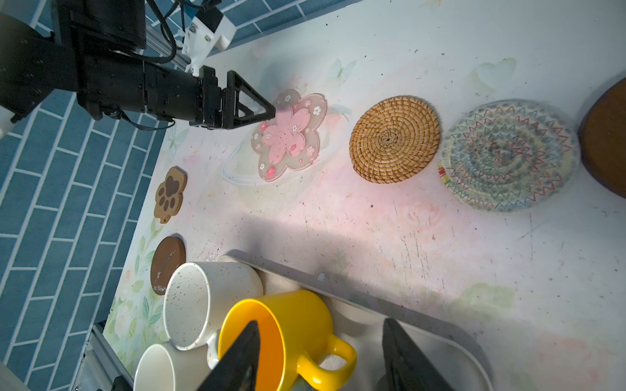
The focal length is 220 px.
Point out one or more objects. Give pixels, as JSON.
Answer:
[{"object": "brown disc", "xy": [606, 142]}]

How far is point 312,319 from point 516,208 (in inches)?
8.53

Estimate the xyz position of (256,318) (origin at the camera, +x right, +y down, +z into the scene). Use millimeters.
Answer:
(-62, 112, 229)

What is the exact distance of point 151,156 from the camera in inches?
25.22

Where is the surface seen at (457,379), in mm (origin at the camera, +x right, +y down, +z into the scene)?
(127, 147, 195)

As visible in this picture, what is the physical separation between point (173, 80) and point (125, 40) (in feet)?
0.167

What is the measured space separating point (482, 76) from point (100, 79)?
40.4 centimetres

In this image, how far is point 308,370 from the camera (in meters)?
0.179

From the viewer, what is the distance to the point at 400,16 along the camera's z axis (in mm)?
312

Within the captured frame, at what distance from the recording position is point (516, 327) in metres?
0.186

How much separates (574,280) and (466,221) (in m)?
0.083

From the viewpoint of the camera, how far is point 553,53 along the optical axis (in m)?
0.215

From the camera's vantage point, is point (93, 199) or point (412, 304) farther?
point (93, 199)

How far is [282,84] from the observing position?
1.333ft

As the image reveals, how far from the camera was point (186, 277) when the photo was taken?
11.39 inches

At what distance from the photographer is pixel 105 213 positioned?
1.874 feet

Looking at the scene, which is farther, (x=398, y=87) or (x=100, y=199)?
(x=100, y=199)

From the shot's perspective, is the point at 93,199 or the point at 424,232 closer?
the point at 424,232
